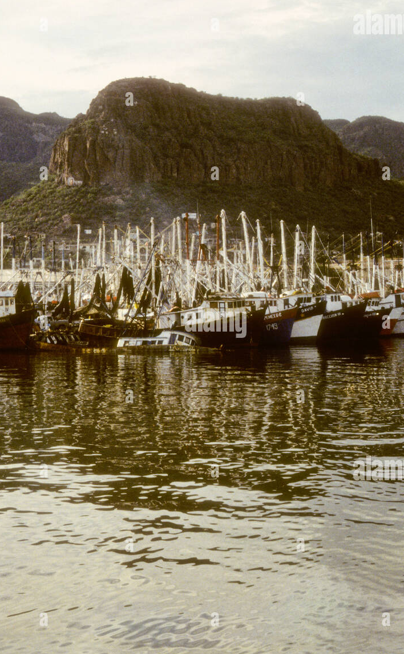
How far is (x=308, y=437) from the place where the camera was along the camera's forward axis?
71.2 ft

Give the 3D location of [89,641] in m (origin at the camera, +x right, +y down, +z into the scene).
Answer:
(-1.27, 3.55, 9.01)

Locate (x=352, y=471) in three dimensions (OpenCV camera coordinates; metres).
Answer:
(3.27, 3.13, 17.26)

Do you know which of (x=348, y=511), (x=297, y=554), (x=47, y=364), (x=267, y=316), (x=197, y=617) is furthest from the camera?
(x=267, y=316)

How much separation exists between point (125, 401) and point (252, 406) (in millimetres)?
4993

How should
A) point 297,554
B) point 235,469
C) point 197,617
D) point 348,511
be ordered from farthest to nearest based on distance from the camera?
point 235,469, point 348,511, point 297,554, point 197,617

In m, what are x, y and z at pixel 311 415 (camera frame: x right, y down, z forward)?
(3.55, 2.85, 25.86)

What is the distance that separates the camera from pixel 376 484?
16.0m

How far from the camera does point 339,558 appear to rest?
11435 millimetres

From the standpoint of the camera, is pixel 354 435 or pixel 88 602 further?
pixel 354 435

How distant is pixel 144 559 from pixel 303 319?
57.6m

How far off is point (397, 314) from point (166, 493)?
66079 mm

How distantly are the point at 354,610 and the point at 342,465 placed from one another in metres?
8.35

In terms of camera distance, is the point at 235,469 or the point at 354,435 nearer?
the point at 235,469

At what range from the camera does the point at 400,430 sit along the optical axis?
22756mm

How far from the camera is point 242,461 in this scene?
18564 millimetres

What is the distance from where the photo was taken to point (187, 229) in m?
71.2

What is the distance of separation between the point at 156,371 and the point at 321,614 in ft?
111

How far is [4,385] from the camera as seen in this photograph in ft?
120

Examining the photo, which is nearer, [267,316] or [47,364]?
[47,364]

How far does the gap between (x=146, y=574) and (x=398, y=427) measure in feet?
45.8

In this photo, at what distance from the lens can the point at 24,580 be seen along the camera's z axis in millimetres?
10764

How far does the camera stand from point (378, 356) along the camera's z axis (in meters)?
52.8
